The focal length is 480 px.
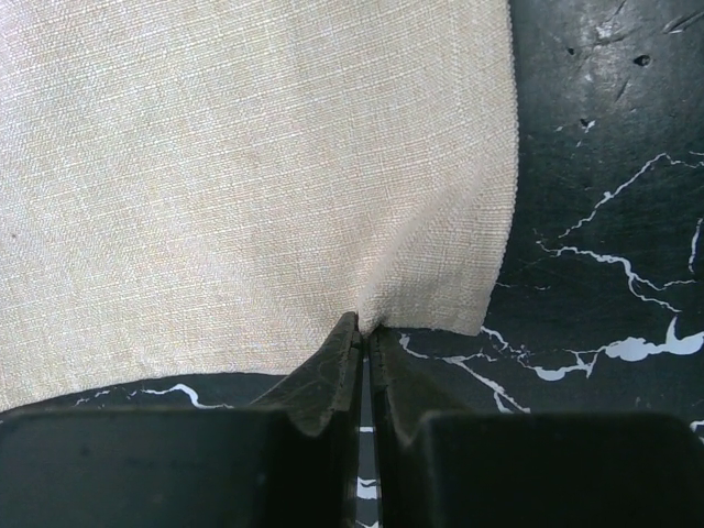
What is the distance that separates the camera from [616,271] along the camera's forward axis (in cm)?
14.4

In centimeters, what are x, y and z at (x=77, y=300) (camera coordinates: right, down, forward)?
(-10.6, 1.4, 18.8)

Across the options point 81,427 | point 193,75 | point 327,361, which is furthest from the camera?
point 193,75

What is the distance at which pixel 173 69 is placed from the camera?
15.4 cm

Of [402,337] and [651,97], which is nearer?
[651,97]

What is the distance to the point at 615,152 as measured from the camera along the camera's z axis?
0.134m

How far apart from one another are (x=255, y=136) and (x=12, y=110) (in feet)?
0.291

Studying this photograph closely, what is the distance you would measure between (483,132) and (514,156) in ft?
0.038

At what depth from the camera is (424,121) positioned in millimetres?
142

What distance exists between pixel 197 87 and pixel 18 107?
68 millimetres

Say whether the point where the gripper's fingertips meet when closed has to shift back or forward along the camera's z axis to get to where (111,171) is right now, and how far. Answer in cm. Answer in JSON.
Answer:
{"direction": "forward", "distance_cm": 1.9}

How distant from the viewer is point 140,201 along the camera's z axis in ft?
0.557

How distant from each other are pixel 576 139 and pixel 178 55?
12.5 cm

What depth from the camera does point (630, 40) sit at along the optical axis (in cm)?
12.6

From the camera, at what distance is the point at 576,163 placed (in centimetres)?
13.8

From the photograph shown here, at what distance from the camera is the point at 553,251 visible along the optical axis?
0.147 m

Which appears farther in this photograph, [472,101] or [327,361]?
[472,101]

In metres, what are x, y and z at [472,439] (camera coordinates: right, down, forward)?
(0.008, 0.012, 0.032)

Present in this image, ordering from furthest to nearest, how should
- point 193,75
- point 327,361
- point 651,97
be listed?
point 193,75 → point 651,97 → point 327,361

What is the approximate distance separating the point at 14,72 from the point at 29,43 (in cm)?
1.2

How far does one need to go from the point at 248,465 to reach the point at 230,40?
0.145 m

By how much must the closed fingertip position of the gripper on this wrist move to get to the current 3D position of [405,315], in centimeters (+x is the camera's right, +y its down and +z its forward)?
(1.3, -0.3, 0.4)

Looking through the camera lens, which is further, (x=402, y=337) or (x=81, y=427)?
(x=402, y=337)

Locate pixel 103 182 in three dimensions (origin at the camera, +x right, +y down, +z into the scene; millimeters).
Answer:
(-87, -29, 170)

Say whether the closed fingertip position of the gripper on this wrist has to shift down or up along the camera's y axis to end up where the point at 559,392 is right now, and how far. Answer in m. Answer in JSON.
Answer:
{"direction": "down", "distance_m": 0.025}

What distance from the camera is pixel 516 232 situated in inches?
5.82

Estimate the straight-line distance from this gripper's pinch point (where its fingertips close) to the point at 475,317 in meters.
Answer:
0.037
